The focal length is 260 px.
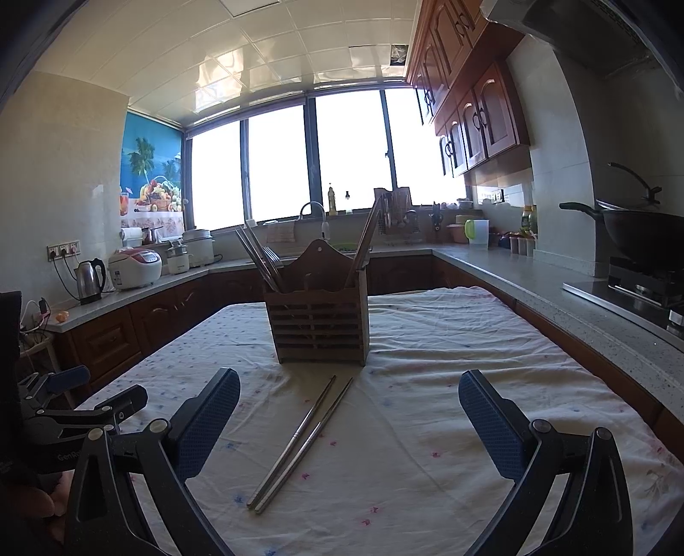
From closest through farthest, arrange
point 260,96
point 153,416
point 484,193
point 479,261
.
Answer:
point 153,416
point 479,261
point 484,193
point 260,96

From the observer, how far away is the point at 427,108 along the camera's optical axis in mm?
1454

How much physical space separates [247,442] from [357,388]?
0.501ft

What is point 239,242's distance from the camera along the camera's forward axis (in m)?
2.08

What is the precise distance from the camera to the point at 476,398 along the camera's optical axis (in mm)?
85

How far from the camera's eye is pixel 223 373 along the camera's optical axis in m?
0.09

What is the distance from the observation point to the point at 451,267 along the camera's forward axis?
1.05 metres

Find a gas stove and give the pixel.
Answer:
(641, 282)

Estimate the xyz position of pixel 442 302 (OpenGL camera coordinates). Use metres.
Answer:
(0.233, -0.021, -0.623)

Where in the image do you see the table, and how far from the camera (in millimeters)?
(448, 406), 259 millimeters

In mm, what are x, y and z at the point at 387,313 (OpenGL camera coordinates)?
(90, -45, -589)

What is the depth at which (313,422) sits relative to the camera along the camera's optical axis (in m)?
0.26

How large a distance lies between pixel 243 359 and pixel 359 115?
7.375 ft

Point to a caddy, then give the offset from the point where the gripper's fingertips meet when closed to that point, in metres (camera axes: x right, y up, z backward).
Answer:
(319, 316), offset (-0.042, 0.004, -0.243)

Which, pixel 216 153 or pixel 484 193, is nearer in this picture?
pixel 484 193

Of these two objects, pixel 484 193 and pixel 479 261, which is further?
pixel 484 193

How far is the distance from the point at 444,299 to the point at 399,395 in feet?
1.31

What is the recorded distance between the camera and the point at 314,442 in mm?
228

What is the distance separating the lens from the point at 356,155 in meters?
2.00

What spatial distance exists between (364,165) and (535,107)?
1.58 metres

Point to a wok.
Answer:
[641, 235]
